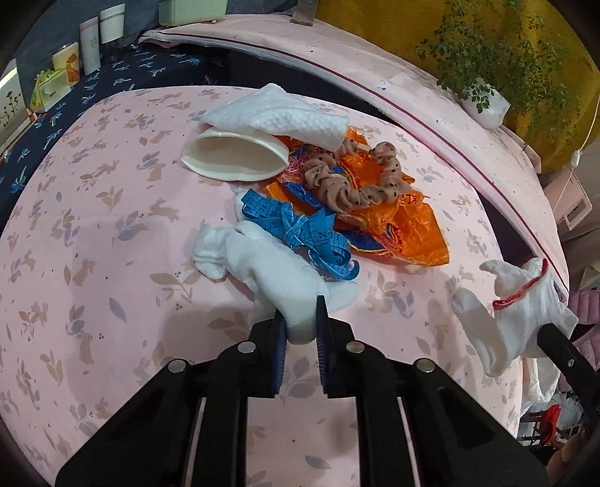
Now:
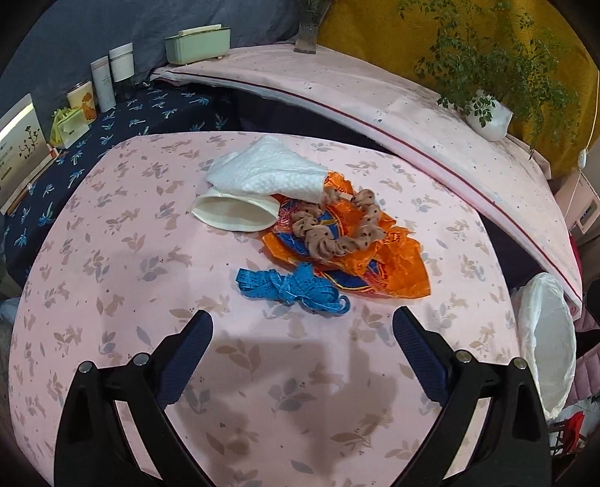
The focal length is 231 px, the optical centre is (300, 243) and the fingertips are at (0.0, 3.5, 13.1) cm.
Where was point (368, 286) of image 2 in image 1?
[385, 249]
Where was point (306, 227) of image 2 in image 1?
[322, 175]
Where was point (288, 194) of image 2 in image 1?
[304, 136]
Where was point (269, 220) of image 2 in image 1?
[277, 166]
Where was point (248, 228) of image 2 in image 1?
[249, 177]
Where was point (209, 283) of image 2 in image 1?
[199, 241]
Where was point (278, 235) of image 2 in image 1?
[286, 185]
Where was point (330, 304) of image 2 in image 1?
[338, 267]
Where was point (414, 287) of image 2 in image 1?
[432, 254]
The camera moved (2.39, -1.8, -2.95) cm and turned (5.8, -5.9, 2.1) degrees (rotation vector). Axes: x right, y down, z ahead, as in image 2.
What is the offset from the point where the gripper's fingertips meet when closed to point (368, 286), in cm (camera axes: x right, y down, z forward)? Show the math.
In image 1: (385, 249)
Lens distortion: small
Without the rotation = (385, 249) rotated by (-5.8, 5.9, -2.1) degrees = (415, 270)
Disparity in x = 415 - 368 = 47 px
Pixels from centre = 415 - 300 = 115 px
Depth = (focal length · move right - pixels from centre · move ahead) / disparity = (231 · 2.39 - 115 · (-2.95)) / 47 = (552.09 - (-339.25)) / 47 = 891.34 / 47 = 19.0 cm
Right of the camera ≈ 5.8 cm
Down from the camera ≈ 3.7 cm
From the fingertips = (right, down, depth) - fingertips = (5.8, 3.7, 19.0) - (0.0, 3.5, 13.1) = (5.8, 0.2, 5.9) cm
Is that point where the fingertips would close? no
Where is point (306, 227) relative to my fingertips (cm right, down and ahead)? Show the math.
In image 1: (322, 175)
Lens distortion: small
Without the rotation = (322, 175) rotated by (-5.8, 5.9, -2.1) degrees = (343, 198)
Disparity in x = 343 - 306 = 37 px
Pixels from centre = 343 - 300 = 43 px
Depth = (focal length · move right - pixels from centre · move ahead) / disparity = (231 · 2.39 - 43 · (-2.95)) / 37 = (552.09 - (-126.85)) / 37 = 678.94 / 37 = 18.3 cm
Right of the camera = (x - centre x) · depth / focal length = (306 - 300) · 18.3 / 231 = 0.5 cm
Down from the camera = (y - centre y) · depth / focal length = (227 - 243) · 18.3 / 231 = -1.3 cm
From the fingertips = (right, down, depth) - fingertips = (0.5, -1.3, 18.3) - (0.0, 3.5, 13.1) = (0.5, -4.8, 5.2) cm
Is that point where the fingertips would close? no
